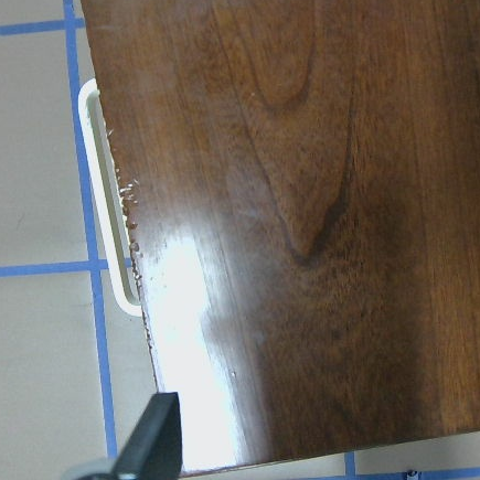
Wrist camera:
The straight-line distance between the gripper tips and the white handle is 0.281 m.
